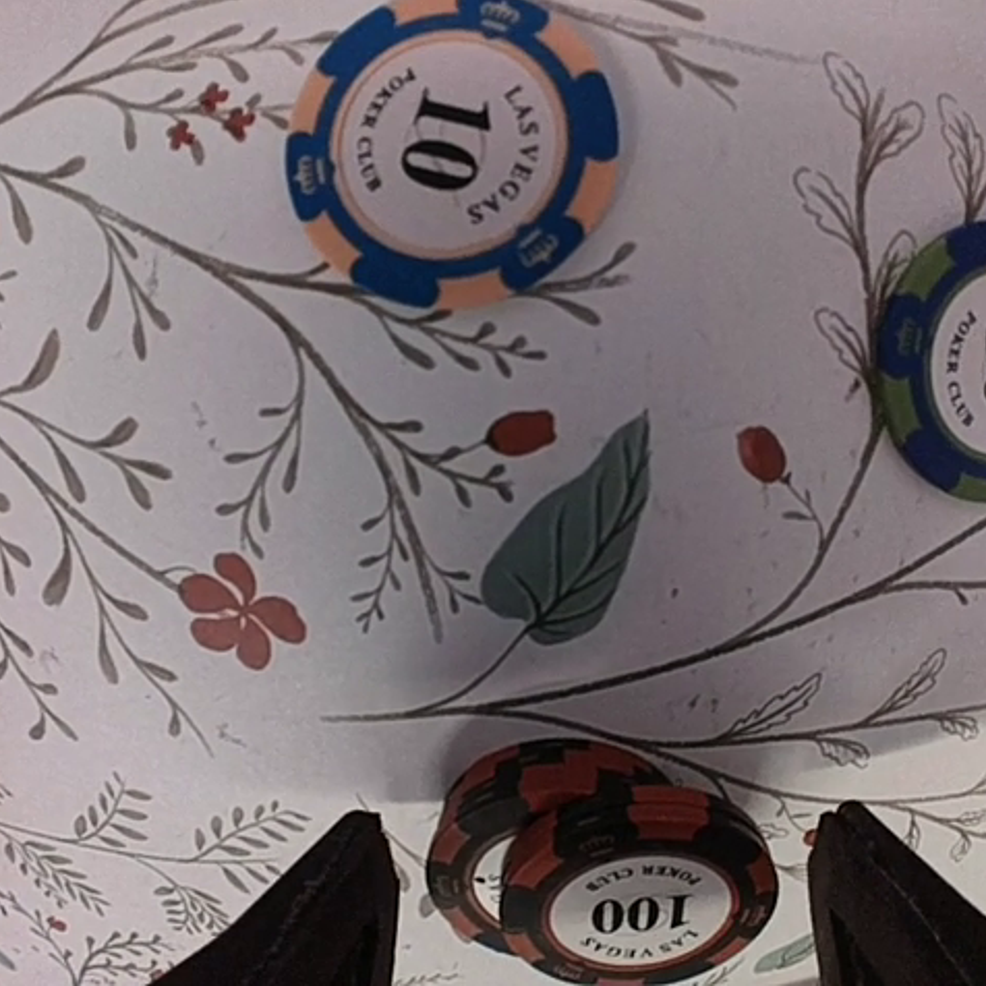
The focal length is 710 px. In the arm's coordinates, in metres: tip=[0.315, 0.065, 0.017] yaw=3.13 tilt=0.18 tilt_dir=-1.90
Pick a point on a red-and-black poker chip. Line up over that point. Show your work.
Red-and-black poker chip: at (529, 779)
Where the gripper would land: (602, 845)
Gap right in the picture: about -0.009 m
Gap up in the picture: about 0.013 m
Picture right, in the arm's axes = (cos(yaw), sin(yaw)) = (cos(3.13), sin(3.13)) = (-1.000, 0.012)
Picture up, in the arm's axes = (-sin(yaw), cos(yaw)) = (-0.012, -1.000)
Move = gap right * picture right + gap up * picture up = -0.009 * (-1.000, 0.012) + 0.013 * (-0.012, -1.000) = (0.009, -0.013) m
Goal = tip + move = (0.315, 0.065) + (0.009, -0.013) = (0.324, 0.052) m
Length of the move = sqrt(0.009^2 + (-0.013)^2) = 0.016 m
Lined up to begin with (within 0.02 m)? 0.016 < 0.02, so yes
